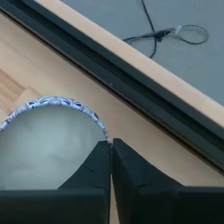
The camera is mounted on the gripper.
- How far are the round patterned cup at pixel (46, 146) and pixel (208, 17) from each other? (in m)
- 1.354 m.
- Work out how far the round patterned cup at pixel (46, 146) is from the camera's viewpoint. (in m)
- 0.112 m.
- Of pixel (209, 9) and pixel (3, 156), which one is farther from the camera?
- Pixel (209, 9).
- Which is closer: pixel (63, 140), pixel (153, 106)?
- Pixel (63, 140).
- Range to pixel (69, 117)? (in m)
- 0.115 m.
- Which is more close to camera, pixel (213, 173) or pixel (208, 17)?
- Pixel (213, 173).
